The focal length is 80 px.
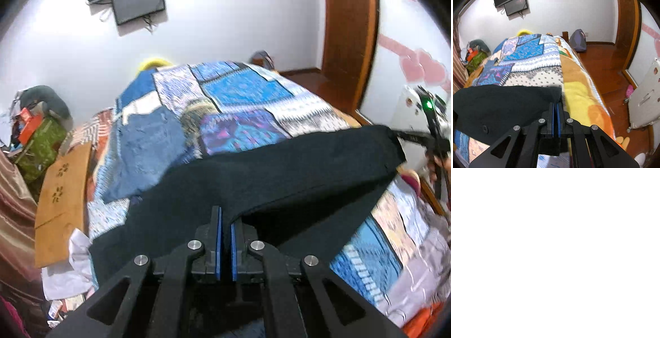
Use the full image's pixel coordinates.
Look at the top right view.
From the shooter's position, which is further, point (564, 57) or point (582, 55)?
point (582, 55)

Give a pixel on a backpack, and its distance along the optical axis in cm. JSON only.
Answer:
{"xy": [577, 40], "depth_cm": 120.4}

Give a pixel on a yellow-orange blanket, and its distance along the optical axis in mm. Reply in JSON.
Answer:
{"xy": [580, 98], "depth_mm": 227}

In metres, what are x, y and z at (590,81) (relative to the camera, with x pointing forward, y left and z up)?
(0.290, -0.141, 0.016)

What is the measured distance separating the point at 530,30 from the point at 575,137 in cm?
163.2

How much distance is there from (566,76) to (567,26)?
1459 mm

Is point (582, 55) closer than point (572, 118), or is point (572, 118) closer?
point (572, 118)

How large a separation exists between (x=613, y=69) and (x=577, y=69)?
3.446 ft

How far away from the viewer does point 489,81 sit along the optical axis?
0.277m

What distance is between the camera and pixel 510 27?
40.99 inches

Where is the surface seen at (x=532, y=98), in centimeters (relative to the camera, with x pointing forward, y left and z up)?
(15.2, 4.1, -2.6)

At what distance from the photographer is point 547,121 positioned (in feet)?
0.253

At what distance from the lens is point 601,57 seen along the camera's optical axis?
1156 millimetres

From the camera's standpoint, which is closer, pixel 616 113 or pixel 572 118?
pixel 572 118

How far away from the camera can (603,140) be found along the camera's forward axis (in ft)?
0.155

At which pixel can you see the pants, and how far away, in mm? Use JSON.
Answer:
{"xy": [504, 101], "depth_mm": 146}

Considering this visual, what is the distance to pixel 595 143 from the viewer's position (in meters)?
0.046

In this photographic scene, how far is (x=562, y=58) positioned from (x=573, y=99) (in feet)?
0.678

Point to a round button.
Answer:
(484, 128)

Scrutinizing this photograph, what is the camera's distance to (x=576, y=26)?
121.1 centimetres

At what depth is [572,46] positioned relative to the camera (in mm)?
1272
